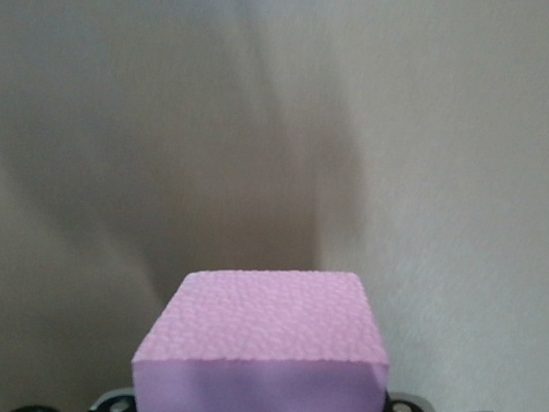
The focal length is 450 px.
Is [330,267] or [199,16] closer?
[199,16]

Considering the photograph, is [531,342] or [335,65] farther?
[531,342]

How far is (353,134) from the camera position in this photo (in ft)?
0.59

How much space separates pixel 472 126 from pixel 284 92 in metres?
0.08

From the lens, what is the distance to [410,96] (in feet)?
0.57

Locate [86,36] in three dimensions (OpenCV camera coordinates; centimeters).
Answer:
(-7.2, -6.6, 17.7)

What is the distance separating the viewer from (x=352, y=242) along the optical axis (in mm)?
190

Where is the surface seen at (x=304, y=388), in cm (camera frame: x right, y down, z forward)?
(0.7, 4.2, 10.3)

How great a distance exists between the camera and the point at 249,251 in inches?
7.64

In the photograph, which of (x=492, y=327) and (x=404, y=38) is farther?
(x=492, y=327)

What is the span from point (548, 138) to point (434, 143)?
46 millimetres

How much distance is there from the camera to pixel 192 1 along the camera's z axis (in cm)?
17.1

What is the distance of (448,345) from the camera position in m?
0.20

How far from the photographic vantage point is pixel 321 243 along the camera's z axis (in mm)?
191

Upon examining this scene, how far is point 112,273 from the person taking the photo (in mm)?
200

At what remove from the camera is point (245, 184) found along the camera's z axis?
0.19 meters

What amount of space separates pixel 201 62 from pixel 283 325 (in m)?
0.11

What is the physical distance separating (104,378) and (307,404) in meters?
0.15

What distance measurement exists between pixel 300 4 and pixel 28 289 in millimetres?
170

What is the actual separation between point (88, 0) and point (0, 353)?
0.16 m

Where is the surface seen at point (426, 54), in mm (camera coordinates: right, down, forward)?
(59, -59, 170)
